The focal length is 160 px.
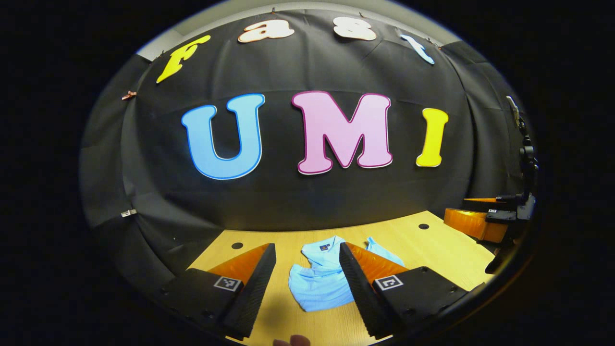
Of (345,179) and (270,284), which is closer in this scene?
(270,284)

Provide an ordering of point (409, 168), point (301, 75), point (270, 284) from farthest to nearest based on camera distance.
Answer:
point (409, 168) > point (301, 75) > point (270, 284)

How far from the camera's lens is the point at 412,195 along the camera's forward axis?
601 millimetres

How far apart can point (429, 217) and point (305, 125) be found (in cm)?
76.5

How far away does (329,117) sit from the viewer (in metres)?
0.482

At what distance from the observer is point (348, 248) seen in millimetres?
130

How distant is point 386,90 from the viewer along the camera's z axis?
45.4 centimetres

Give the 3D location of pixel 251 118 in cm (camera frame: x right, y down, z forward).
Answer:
(-19.3, -22.6, 47.3)

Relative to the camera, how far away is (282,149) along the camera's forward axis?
517mm

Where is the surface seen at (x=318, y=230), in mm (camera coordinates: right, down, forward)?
(54, 281, 656)

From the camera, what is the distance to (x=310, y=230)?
0.659m

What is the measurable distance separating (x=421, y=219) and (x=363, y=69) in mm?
810

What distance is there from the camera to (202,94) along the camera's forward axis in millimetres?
419

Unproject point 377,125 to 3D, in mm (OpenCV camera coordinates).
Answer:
(258, -213, 493)

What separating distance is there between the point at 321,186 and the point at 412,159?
16.24 inches

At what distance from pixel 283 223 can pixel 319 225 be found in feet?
0.518

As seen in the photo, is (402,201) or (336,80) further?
(402,201)

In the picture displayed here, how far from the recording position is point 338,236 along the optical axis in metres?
0.577

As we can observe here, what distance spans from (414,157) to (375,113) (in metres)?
0.276

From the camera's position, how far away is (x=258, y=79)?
0.432 m

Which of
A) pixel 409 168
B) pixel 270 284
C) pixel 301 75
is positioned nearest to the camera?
pixel 270 284

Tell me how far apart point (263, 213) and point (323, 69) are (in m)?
0.683
